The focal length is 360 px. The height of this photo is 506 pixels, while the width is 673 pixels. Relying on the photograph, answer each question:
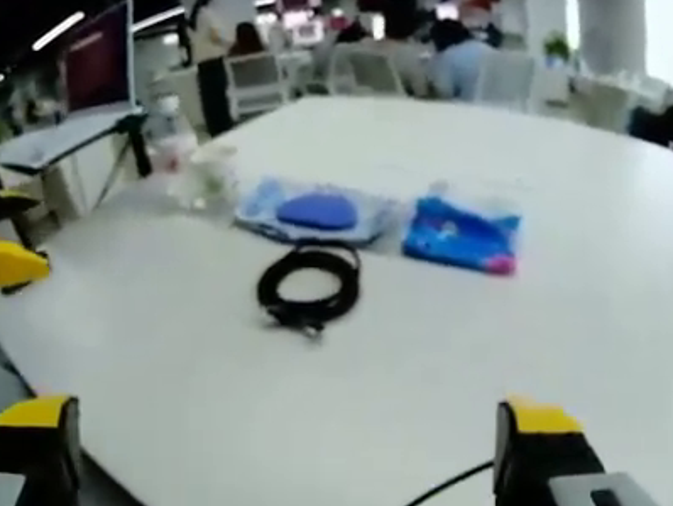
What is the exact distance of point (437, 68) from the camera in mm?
1948

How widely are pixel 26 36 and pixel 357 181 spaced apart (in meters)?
6.29

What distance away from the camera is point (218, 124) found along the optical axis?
3343 mm

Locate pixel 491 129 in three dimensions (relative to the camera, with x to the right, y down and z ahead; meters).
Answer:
(0.388, -0.295, 0.788)

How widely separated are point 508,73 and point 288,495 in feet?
7.30

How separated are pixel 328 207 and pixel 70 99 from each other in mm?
785

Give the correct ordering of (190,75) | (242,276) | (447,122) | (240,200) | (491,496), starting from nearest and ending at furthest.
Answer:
(491,496) < (242,276) < (240,200) < (447,122) < (190,75)

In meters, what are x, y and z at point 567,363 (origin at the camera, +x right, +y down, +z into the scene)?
(0.207, 0.095, 0.258)

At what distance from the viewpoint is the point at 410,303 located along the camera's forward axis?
33.7cm

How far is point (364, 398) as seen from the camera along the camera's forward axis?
0.836ft

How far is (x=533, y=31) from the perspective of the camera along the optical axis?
4023mm

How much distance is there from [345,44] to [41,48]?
5107mm

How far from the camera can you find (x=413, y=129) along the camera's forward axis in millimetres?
799

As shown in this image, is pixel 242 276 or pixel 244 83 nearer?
pixel 242 276

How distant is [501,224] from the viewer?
1.257ft

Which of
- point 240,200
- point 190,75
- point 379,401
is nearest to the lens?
point 379,401

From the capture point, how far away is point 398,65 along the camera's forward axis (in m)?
1.97

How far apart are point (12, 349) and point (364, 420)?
39.5 cm

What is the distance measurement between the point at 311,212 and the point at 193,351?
0.24 metres

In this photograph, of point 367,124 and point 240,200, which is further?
point 367,124

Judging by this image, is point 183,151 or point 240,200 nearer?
point 183,151

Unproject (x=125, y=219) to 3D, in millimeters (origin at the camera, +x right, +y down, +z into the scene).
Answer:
(-348, -57, 522)

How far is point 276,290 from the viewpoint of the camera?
35.2 centimetres
